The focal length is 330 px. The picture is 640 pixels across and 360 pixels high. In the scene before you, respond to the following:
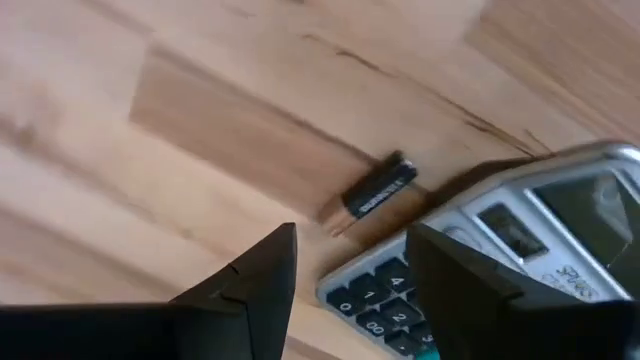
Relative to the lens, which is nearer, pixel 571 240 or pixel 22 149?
pixel 571 240

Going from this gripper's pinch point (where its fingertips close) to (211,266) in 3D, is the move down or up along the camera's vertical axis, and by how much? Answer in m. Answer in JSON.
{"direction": "down", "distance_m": 0.029}

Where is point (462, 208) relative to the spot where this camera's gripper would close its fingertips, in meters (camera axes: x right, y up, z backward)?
(0.039, 0.009, -0.010)

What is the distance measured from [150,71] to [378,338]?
6.65 inches

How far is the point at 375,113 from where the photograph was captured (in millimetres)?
132

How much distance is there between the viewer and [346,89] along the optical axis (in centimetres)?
12.9

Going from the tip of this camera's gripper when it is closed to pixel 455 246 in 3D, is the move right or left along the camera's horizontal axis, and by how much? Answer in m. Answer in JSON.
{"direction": "right", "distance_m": 0.023}

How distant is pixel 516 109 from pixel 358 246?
0.303 ft

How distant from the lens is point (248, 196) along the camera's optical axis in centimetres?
15.7

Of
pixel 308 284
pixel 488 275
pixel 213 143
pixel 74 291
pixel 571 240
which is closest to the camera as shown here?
pixel 488 275

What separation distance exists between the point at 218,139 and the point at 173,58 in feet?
0.120

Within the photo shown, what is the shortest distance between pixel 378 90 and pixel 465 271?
81 millimetres

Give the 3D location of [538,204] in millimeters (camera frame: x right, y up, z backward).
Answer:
(72, -8, -110)

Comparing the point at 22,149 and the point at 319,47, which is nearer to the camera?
the point at 319,47

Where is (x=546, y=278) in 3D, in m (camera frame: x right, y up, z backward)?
(0.088, -0.039, -0.130)

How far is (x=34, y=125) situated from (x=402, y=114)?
0.167m

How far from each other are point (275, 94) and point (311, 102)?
1.5 centimetres

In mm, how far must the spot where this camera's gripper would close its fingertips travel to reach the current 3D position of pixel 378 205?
34

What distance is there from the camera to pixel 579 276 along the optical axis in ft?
0.413

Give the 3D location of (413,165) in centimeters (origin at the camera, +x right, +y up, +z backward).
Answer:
(3.5, 0.7, -13.2)

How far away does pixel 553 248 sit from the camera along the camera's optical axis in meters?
0.120

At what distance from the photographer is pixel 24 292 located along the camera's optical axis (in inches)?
8.20

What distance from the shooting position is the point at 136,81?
135 mm

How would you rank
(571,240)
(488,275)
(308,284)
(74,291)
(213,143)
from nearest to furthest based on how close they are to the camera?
(488,275), (571,240), (213,143), (308,284), (74,291)

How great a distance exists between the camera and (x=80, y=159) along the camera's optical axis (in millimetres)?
156

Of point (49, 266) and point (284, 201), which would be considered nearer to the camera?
point (284, 201)

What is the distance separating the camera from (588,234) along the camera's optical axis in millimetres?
113
